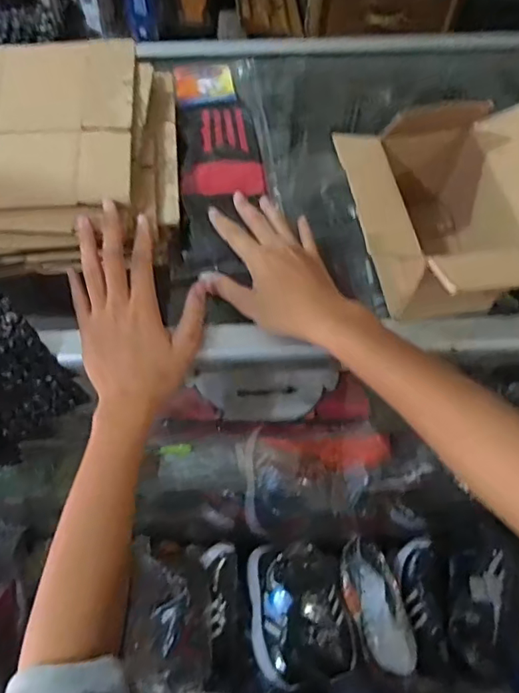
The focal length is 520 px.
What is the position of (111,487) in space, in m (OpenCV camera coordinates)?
(-0.111, 0.106, 0.379)

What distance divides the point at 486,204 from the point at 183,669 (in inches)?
34.34

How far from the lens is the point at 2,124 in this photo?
0.45 metres

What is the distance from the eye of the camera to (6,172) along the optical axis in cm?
42.7

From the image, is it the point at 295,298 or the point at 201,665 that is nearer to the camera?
the point at 295,298

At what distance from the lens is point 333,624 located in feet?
3.29

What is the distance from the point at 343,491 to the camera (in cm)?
114.6

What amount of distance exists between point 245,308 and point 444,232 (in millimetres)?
203

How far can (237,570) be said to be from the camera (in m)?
1.03

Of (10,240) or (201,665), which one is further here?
(201,665)

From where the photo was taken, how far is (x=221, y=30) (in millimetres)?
1730

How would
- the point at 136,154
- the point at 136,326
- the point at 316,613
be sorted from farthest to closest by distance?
the point at 316,613, the point at 136,154, the point at 136,326

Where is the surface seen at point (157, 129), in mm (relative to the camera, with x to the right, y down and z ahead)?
(-96, -201, 496)

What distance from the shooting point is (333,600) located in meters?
1.03

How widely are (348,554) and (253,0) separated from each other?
1598 mm

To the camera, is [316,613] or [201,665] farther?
[316,613]

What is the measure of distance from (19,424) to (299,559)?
75.5cm

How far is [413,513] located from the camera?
111.7 centimetres

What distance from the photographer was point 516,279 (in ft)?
1.20

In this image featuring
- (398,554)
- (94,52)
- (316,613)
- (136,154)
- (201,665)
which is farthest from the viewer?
(398,554)

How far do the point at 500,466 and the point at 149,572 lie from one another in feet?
2.52

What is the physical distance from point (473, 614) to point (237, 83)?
976 millimetres

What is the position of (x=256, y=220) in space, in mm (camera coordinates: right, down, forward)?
(-3, -110, 470)
